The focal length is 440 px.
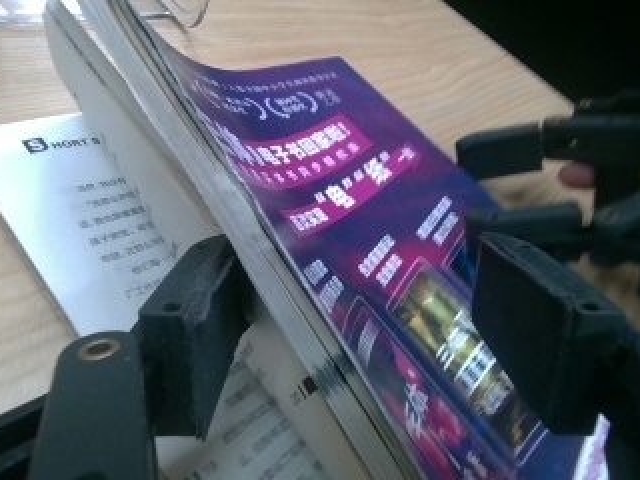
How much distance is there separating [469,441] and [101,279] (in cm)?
11.6

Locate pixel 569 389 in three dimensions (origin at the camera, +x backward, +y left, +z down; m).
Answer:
(-0.071, -0.041, 0.024)

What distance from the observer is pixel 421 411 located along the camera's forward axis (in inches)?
4.98

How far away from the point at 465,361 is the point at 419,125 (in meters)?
0.15

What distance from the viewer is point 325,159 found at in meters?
0.18

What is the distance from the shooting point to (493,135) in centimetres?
21.6

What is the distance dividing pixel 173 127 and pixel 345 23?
24.9 cm

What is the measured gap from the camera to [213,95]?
17.9 centimetres

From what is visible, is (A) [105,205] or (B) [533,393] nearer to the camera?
(B) [533,393]

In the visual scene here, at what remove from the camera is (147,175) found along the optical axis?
0.12m

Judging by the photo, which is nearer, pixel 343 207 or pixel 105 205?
pixel 105 205

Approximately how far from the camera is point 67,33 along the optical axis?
0.380 feet

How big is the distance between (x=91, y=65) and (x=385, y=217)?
113 mm

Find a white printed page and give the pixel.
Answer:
[79, 221]

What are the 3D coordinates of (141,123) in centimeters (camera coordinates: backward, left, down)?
(-10.6, 4.4, -2.9)

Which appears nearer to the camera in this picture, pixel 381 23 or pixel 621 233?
pixel 621 233

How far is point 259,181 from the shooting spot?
0.523 feet

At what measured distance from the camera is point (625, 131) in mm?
190
